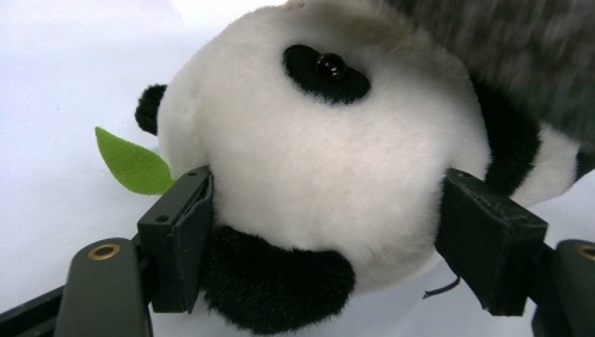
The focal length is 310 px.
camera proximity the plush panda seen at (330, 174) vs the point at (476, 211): The point at (476, 211).
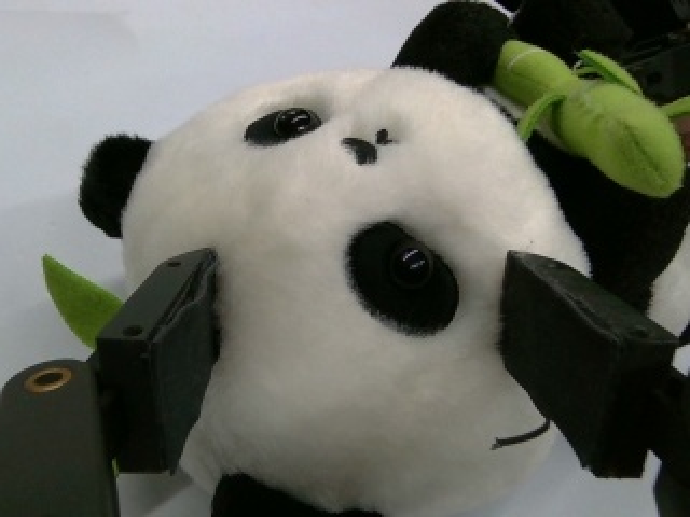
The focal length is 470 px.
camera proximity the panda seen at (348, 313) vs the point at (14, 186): The panda seen at (348, 313).
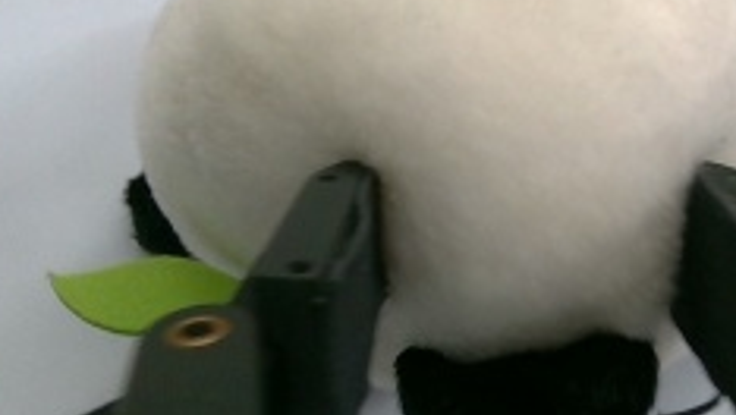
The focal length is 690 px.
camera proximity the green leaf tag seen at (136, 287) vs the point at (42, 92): The green leaf tag seen at (136, 287).
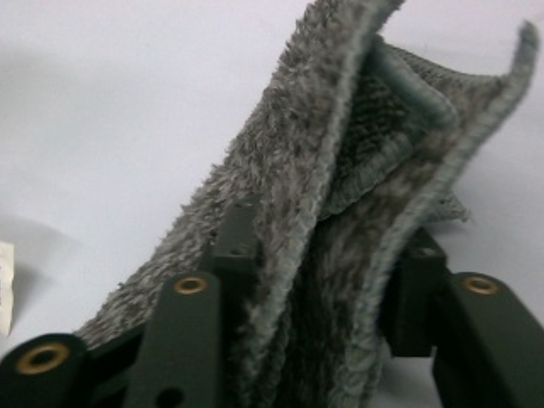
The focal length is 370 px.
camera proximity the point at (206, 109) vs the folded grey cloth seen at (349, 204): The folded grey cloth seen at (349, 204).
